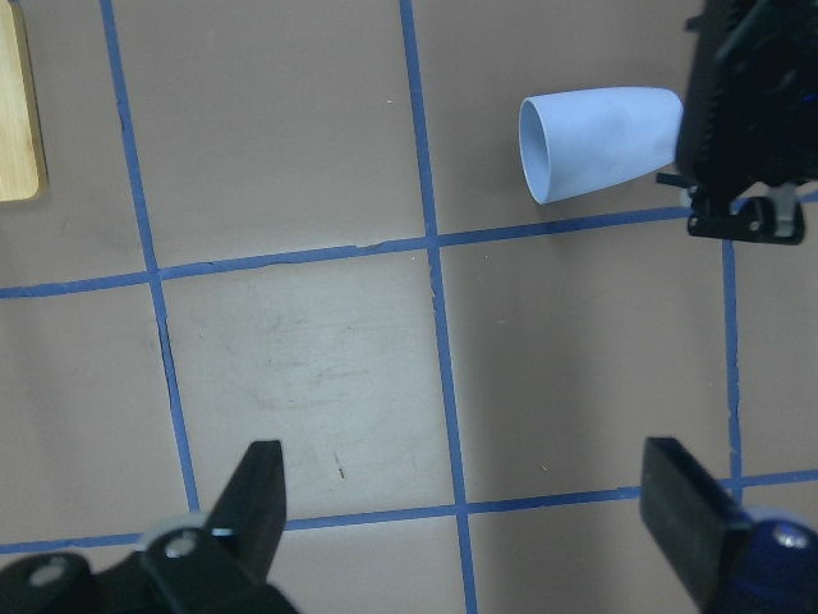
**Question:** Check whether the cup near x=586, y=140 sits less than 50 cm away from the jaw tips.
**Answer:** Yep

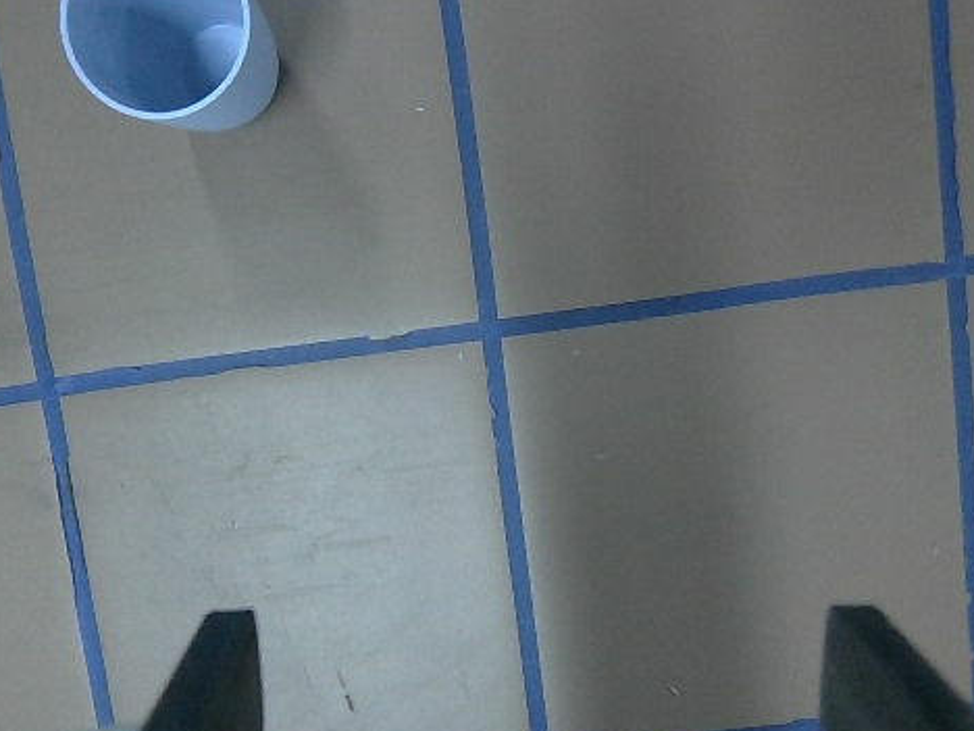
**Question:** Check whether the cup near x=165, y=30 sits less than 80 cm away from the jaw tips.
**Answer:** Yep

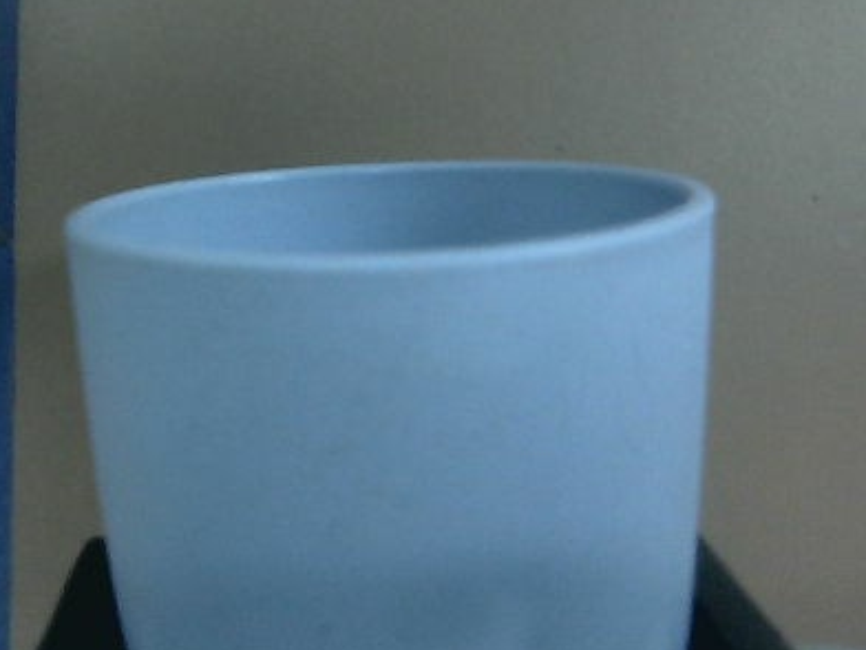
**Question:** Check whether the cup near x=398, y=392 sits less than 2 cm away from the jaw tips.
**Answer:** Nope

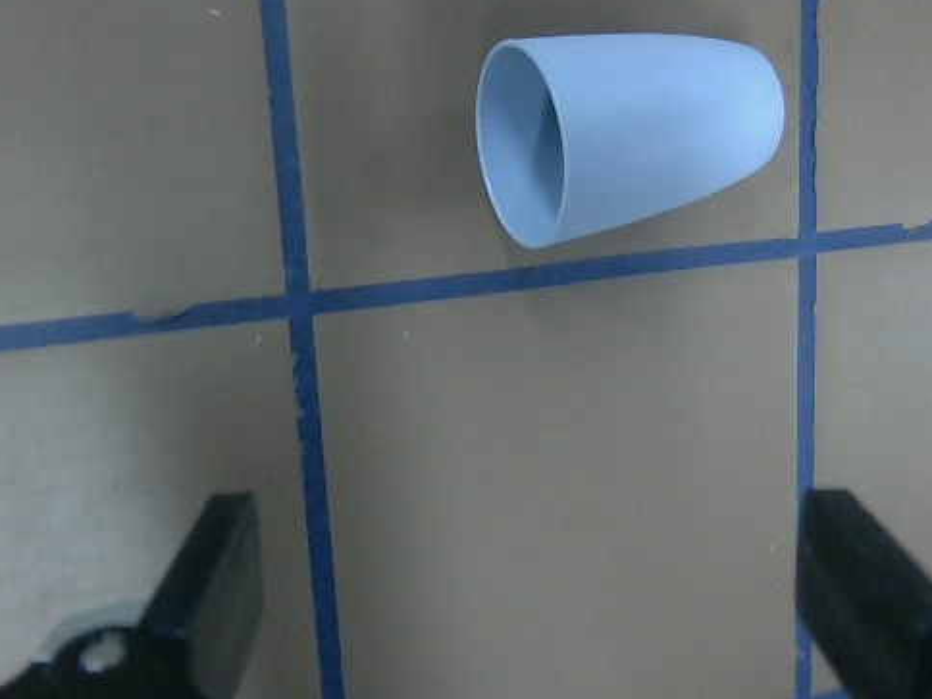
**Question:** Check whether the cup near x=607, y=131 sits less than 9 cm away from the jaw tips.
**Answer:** Nope

